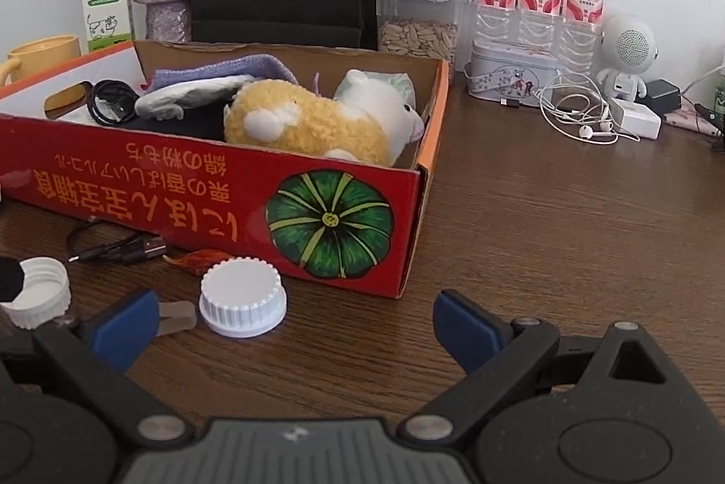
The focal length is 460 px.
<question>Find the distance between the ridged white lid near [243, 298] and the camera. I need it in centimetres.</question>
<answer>19.6 centimetres</answer>
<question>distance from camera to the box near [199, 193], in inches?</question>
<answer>8.7 inches</answer>
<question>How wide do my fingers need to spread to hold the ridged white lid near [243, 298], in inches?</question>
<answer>1.5 inches</answer>
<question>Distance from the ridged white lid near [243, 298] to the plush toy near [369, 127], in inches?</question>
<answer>4.9 inches</answer>
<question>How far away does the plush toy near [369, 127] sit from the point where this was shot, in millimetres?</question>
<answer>260 millimetres</answer>
